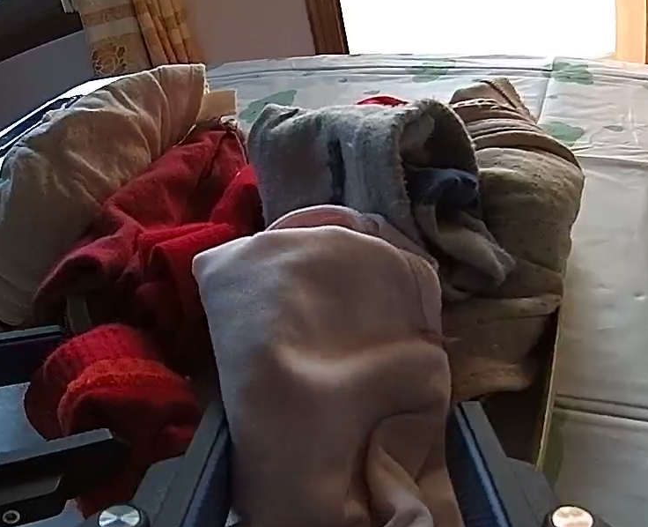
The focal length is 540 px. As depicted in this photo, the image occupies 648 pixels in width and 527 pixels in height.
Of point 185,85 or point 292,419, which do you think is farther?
point 185,85

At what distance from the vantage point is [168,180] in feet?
0.774

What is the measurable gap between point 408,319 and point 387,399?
1.8cm

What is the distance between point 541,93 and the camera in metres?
0.381

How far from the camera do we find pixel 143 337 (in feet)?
0.555

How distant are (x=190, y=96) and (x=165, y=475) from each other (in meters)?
0.223

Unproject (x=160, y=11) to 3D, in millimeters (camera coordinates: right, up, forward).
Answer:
(-346, 530, 1017)

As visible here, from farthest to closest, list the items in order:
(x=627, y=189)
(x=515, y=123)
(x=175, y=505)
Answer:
1. (x=627, y=189)
2. (x=515, y=123)
3. (x=175, y=505)

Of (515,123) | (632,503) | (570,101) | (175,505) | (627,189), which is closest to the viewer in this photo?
(175,505)

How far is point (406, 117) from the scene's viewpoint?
0.151m

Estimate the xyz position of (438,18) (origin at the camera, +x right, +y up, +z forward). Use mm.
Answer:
(567, 1232, 2473)

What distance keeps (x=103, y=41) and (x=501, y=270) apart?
1116 millimetres

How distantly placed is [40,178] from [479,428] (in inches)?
8.18

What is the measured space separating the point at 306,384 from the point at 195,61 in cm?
115.0

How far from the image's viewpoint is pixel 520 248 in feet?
0.525

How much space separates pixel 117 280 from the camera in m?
0.186

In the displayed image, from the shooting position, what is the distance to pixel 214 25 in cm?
110.2

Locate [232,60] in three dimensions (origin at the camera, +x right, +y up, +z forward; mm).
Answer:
(-207, 457, 1147)

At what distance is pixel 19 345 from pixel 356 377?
12.5cm

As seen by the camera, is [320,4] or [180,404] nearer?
[180,404]

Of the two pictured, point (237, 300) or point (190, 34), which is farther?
point (190, 34)

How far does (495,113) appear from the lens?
201mm

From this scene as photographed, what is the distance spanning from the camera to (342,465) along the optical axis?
4.12 inches
